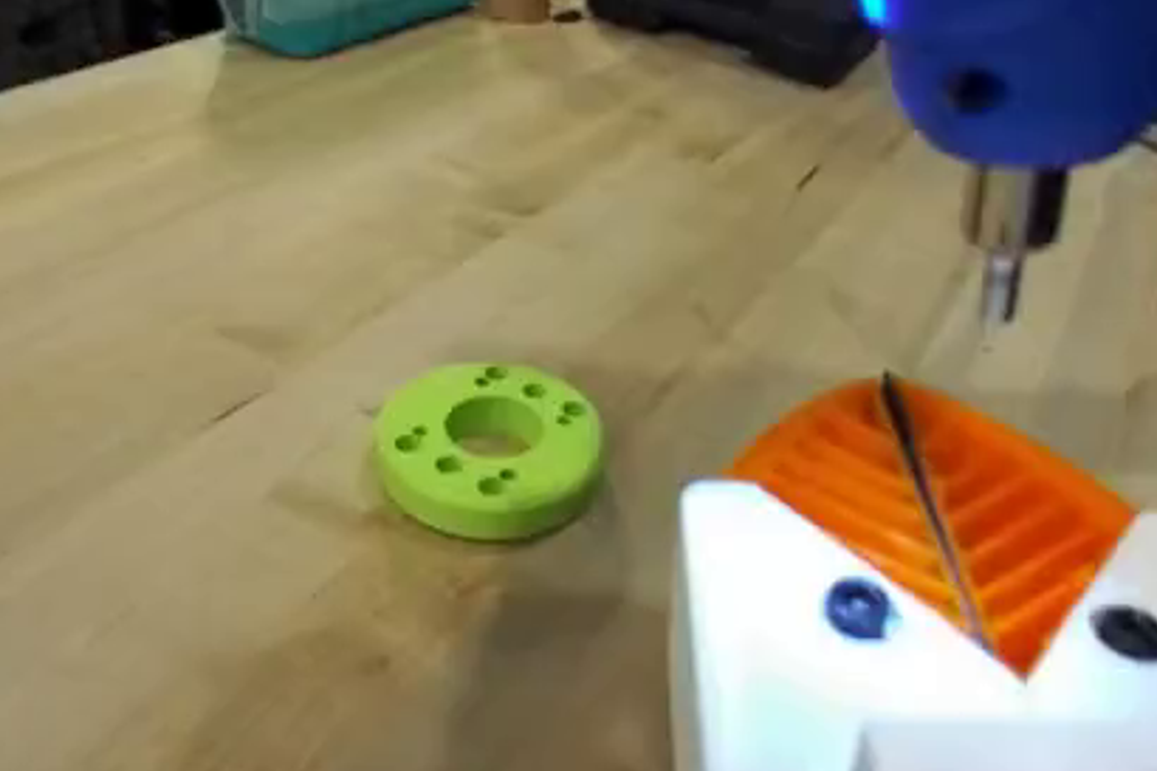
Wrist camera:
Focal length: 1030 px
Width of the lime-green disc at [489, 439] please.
The width of the lime-green disc at [489, 439] is 8.5 cm.
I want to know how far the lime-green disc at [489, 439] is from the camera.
The lime-green disc at [489, 439] has a depth from the camera of 42.3 cm.
